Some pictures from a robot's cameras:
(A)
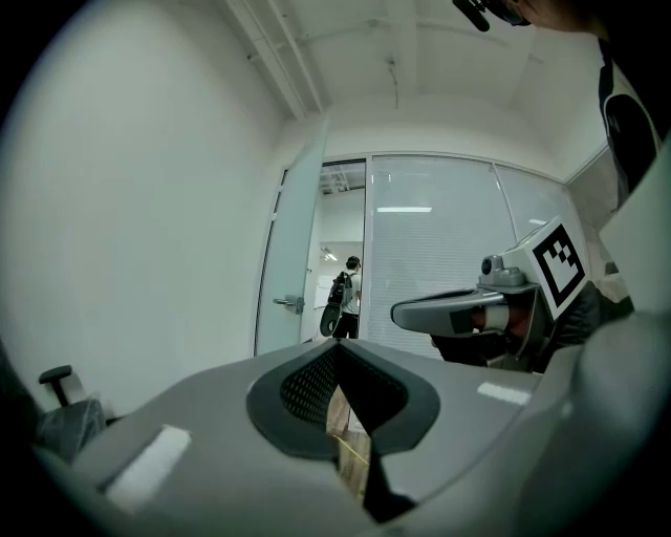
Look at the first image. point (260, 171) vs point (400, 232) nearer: point (400, 232)
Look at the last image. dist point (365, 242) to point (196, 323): 53.0 inches
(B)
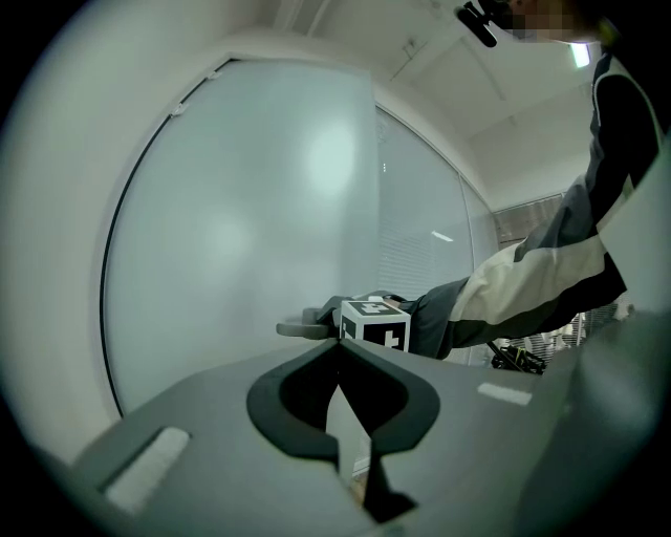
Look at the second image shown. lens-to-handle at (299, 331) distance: 10.9 inches
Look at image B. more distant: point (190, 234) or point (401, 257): point (401, 257)
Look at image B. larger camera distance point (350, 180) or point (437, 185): point (437, 185)
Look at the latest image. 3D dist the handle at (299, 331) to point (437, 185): 49.4 inches
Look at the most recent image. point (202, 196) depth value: 14.9 inches
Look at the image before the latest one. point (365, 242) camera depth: 43.4 inches
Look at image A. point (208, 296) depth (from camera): 38.6 inches
